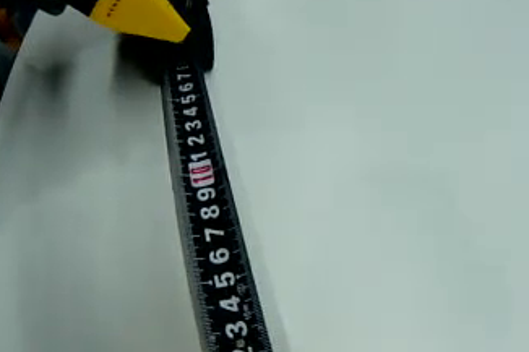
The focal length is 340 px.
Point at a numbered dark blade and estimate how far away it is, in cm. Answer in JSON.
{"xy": [227, 307], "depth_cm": 12.4}
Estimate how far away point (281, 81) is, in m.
0.192
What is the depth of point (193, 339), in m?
0.136
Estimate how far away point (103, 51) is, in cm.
21.9
